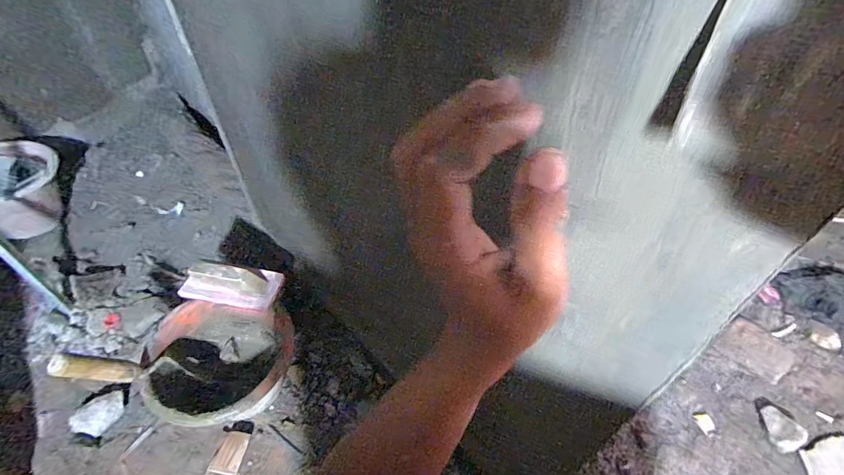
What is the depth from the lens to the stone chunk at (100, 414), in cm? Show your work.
Edges: (77, 434), (121, 390)
Physical span across the view ≈ 12.0 cm
Span in the image = √((121 - 77)² + (434 - 390)²) = 62 px
Focal length ≈ 420 px
Depth = focal length × physical span / span in the image = 420 × 12.0 / 62 = 81.3 cm
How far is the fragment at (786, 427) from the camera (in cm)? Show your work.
Edges: (759, 409), (804, 444)
Physical span across the view ≈ 11.2 cm
Span in the image = √((804 - 759)² + (444 - 409)²) = 57 px
Depth = focal length × physical span / span in the image = 420 × 11.2 / 57 = 82.5 cm
